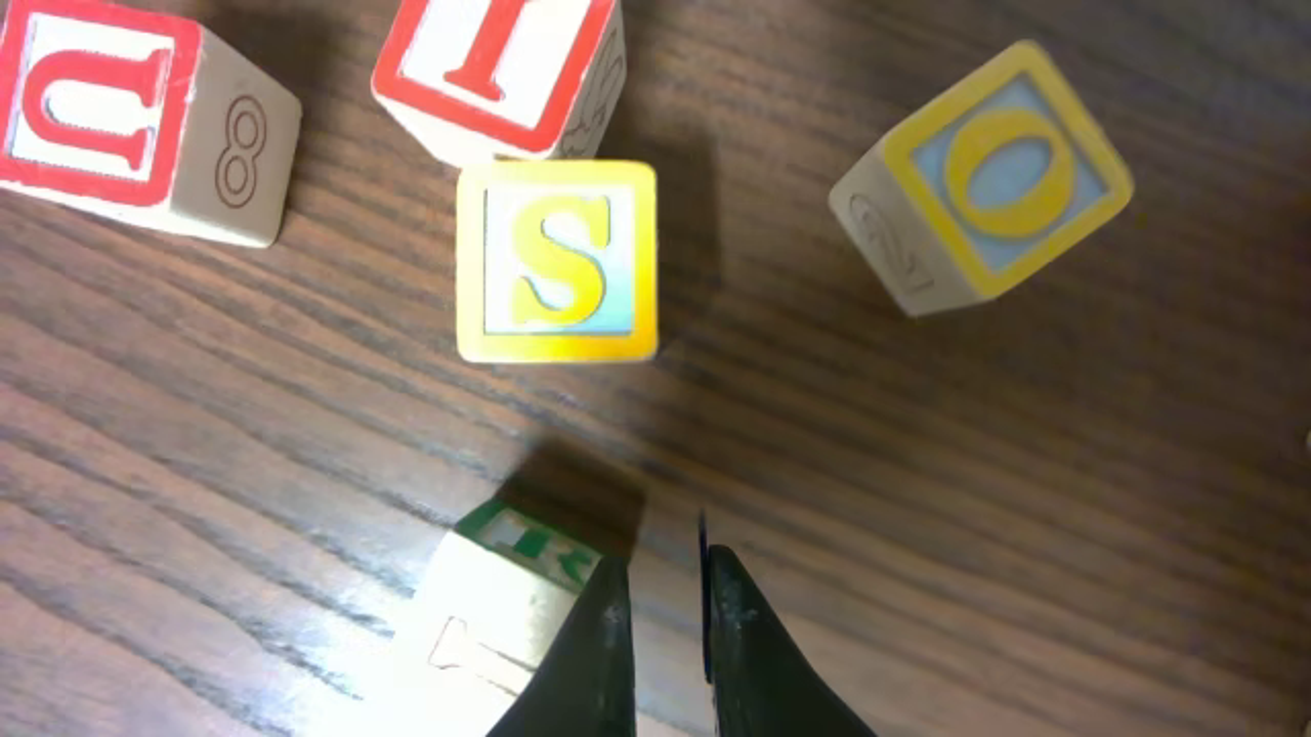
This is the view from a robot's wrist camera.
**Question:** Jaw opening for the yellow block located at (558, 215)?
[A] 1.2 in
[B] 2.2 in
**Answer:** A

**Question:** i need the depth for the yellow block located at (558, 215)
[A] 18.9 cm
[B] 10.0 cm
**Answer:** B

